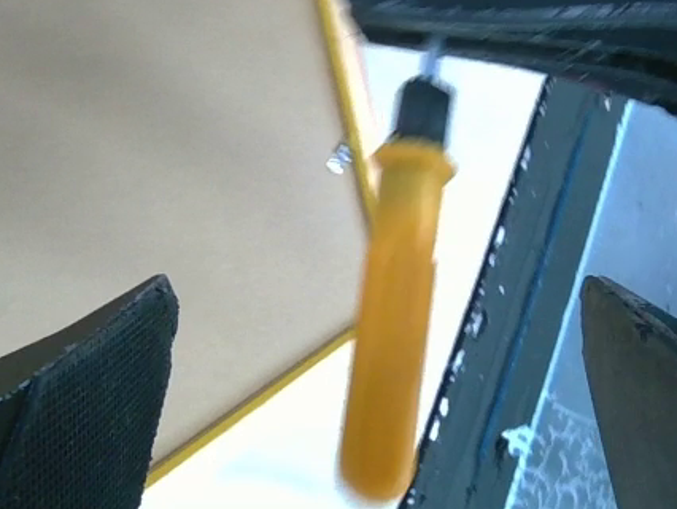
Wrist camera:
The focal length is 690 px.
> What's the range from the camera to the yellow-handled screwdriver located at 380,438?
5.3 in
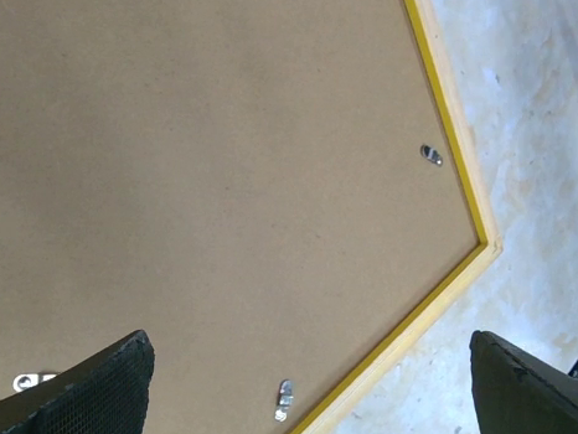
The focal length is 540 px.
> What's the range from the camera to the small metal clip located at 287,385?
12.1 in
